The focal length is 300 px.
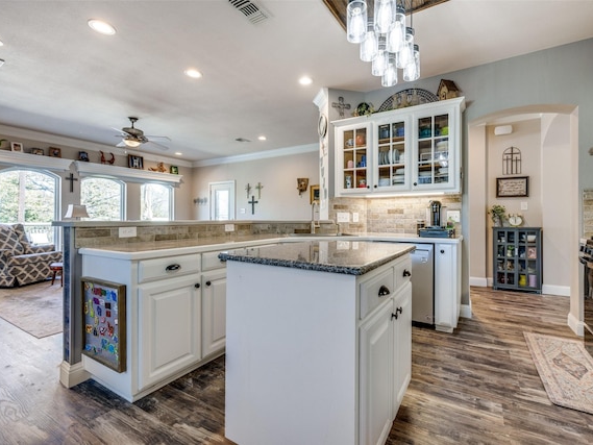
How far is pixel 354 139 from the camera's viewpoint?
3.48m

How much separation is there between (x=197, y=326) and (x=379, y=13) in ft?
7.19

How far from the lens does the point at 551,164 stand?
3.89 metres

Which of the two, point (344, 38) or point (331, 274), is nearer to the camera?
point (331, 274)

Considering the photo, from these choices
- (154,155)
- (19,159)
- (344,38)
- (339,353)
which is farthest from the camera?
(154,155)

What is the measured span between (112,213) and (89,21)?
5267 millimetres

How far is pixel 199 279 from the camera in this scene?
80.5 inches

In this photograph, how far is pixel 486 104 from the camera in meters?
2.94

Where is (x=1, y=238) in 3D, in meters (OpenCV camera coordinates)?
(-4.59, 0.24, 4.89)

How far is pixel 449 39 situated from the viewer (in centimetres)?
252

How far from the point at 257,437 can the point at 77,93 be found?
176 inches

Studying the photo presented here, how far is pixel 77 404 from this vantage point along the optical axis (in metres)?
1.80

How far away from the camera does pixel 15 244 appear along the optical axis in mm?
5014

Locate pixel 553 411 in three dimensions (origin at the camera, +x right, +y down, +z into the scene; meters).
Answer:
(1.44, 1.06, 1.59)

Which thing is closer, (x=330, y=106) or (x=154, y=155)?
(x=330, y=106)

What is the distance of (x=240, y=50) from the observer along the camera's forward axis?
283 cm

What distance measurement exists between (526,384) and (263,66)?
11.4 ft

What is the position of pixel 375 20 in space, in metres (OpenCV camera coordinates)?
(0.43, -1.10, 1.59)

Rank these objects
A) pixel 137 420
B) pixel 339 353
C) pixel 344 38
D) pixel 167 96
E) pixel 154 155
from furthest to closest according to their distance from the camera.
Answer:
pixel 154 155
pixel 167 96
pixel 344 38
pixel 137 420
pixel 339 353

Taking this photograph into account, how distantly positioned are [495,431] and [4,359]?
3.38m

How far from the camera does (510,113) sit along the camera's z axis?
295cm

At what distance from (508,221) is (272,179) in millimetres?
4706
